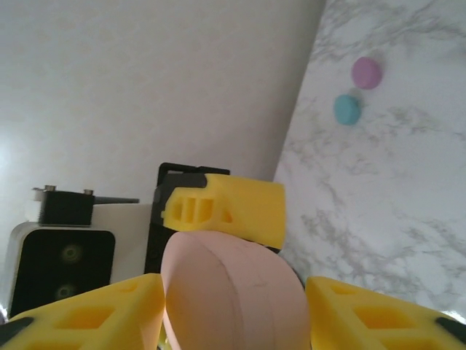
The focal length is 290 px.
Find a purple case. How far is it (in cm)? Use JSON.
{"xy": [366, 73], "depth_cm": 48.4}
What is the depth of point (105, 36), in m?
0.589
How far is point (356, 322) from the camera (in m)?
0.062
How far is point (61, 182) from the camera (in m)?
0.656
